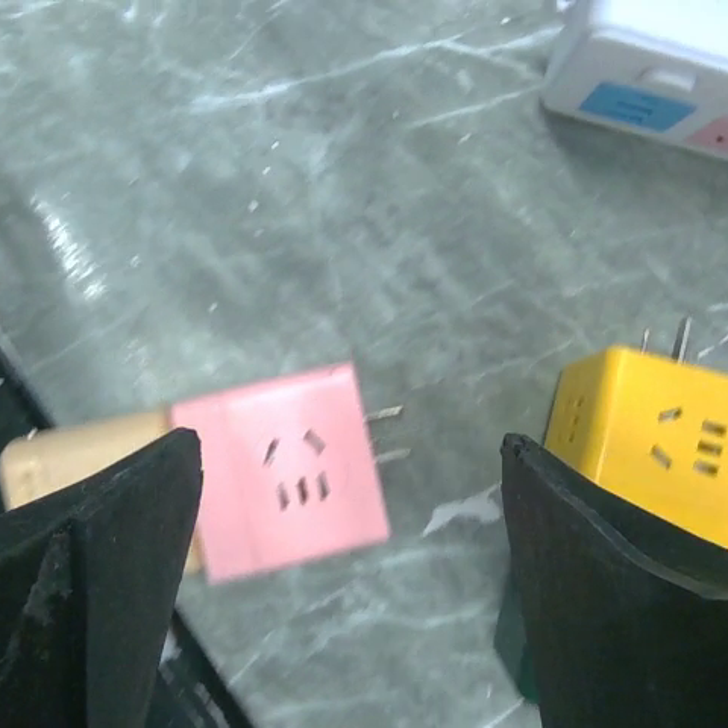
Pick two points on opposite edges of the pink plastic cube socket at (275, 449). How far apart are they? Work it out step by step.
Physical size ≈ 5.7 cm
Endpoints: (260, 384), (302, 561)
Size in pixels = √((302 - 260)² + (561 - 384)²) = 182 px
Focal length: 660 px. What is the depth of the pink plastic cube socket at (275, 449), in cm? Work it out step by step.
Depth = focal length × physical size / size in pixels = 660 × 5.7 / 182 = 20.7 cm
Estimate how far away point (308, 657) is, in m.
0.271
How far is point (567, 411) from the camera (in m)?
0.237
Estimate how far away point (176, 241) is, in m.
0.269
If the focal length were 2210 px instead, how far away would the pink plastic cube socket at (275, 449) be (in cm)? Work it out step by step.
Depth = focal length × physical size / size in pixels = 2210 × 5.7 / 182 = 69.2 cm
